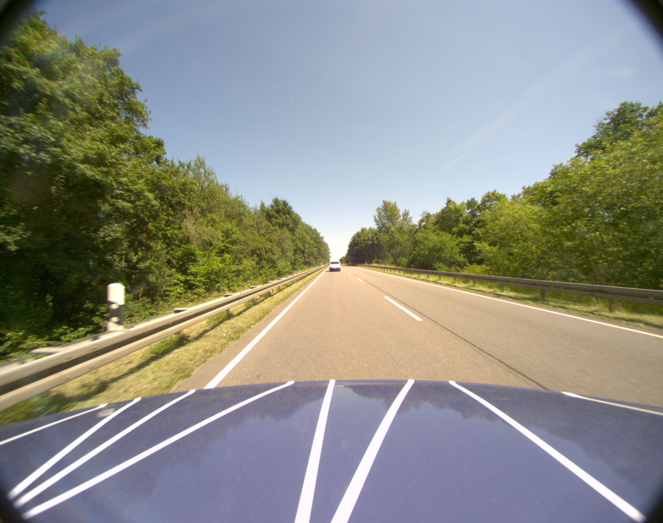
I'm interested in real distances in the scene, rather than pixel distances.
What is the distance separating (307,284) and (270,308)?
8.42 metres

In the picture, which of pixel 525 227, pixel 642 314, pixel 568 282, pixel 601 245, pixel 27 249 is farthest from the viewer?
pixel 525 227

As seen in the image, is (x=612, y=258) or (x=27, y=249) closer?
(x=27, y=249)

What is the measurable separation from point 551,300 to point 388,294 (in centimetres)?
654

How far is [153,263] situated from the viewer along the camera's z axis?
981 centimetres

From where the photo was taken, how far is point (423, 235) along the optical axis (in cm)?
3221

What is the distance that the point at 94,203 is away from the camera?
5589 millimetres

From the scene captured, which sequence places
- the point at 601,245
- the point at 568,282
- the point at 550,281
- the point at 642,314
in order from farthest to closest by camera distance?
the point at 568,282
the point at 550,281
the point at 601,245
the point at 642,314

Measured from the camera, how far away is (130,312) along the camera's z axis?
7497mm

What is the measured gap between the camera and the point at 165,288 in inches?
474

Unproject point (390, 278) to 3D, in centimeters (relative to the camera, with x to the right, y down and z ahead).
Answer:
(503, 129, 2023)

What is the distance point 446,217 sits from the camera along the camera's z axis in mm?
32864

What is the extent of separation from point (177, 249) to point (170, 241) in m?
0.60

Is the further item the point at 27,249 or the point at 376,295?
the point at 376,295

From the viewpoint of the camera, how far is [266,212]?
1357 inches

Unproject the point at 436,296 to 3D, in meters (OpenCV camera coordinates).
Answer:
(4.61, 1.44, 10.32)

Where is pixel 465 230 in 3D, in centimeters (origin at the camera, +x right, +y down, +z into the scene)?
(1668, -421, 2929)

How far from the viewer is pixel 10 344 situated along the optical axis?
5302 millimetres

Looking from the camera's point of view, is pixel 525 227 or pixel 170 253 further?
pixel 525 227

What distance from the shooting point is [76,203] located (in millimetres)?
5333

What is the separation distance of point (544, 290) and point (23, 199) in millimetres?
14566

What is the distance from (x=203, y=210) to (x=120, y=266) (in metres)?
9.74

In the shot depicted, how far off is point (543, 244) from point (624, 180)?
19.6ft
